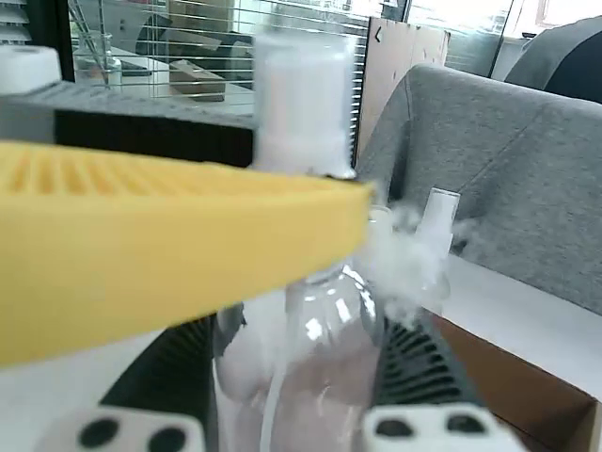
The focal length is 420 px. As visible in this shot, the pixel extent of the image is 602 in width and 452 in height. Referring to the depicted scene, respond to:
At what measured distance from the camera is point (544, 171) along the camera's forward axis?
43.0cm

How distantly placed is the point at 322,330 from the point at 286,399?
0.020 meters

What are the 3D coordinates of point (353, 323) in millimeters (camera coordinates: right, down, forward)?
(11, 24, 106)

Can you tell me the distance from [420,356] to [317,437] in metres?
0.035

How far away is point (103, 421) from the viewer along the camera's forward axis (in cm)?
7.1

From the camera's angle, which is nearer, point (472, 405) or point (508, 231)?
point (472, 405)

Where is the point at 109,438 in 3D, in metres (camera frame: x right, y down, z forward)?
(-0.031, 0.034, 0.067)

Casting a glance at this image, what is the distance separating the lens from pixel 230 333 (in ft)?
0.341

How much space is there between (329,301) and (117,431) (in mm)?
52

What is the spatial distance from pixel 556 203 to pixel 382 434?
0.437 meters

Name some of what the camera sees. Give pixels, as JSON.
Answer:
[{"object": "clear bottle", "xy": [310, 330]}]

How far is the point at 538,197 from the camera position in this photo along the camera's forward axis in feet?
1.447

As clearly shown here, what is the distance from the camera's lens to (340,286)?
10.5 centimetres

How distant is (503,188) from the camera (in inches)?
18.02

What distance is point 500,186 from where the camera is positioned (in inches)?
18.04

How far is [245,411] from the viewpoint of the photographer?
10.7 centimetres

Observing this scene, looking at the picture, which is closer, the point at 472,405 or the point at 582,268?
the point at 472,405
